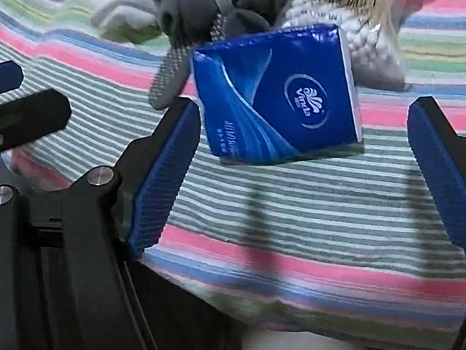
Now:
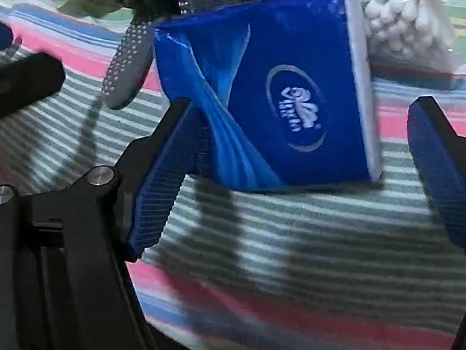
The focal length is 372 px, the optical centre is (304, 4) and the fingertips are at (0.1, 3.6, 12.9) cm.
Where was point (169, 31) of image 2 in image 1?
[205, 52]
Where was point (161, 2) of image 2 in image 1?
[198, 32]
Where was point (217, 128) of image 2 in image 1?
[242, 120]
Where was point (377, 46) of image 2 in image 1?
[352, 62]
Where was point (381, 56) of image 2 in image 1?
[356, 68]
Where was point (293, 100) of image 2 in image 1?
[305, 96]
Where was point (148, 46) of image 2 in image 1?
[188, 64]
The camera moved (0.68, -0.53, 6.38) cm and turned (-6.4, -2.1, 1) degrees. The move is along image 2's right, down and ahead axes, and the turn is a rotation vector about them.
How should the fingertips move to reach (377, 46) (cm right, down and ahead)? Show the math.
Match in image 1: (352, 62)
Lens distortion: small
With the camera's turn undone = (352, 62) rotated by (6.4, 2.1, -1) degrees = (366, 19)
Disparity in y = 19 - 46 = -27 px
Pixels from centre = 19 - 4 = 15 px
Depth = (focal length · move down - pixels from centre · move ahead) / disparity = (372 · (-0.53) - 15 · 6.38) / (-27) = (-197.16 - 95.7) / (-27) = -292.86 / (-27) = 10.8 cm
Right of the camera = (x - centre x) · depth / focal length = (377 - 304) · 10.8 / 372 = 2.1 cm
Down from the camera = (y - centre y) · depth / focal length = (46 - 4) · 10.8 / 372 = 1.2 cm
From the fingertips = (right, down, depth) - fingertips = (2.1, 1.2, 10.8) - (0.1, 3.6, 12.9) = (2.0, -2.4, -2.1) cm
Would closing now pinch that exact spot? no
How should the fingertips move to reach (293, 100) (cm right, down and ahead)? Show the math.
Match in image 1: (305, 96)
Lens distortion: small
With the camera's turn undone = (305, 96) rotated by (6.4, 2.1, -1) degrees = (320, 53)
Disparity in y = 53 - 100 = -47 px
Pixels from centre = 53 - 4 = 49 px
Depth = (focal length · move down - pixels from centre · move ahead) / disparity = (372 · (-0.53) - 49 · 6.38) / (-47) = (-197.16 - 312.62) / (-47) = -509.78 / (-47) = 10.8 cm
Right of the camera = (x - centre x) · depth / focal length = (293 - 304) · 10.8 / 372 = -0.3 cm
Down from the camera = (y - centre y) · depth / focal length = (100 - 4) · 10.8 / 372 = 2.8 cm
From the fingertips = (right, down, depth) - fingertips = (-0.3, 2.8, 10.8) - (0.1, 3.6, 12.9) = (-0.4, -0.8, -2.1) cm
Would closing now pinch that exact spot? maybe
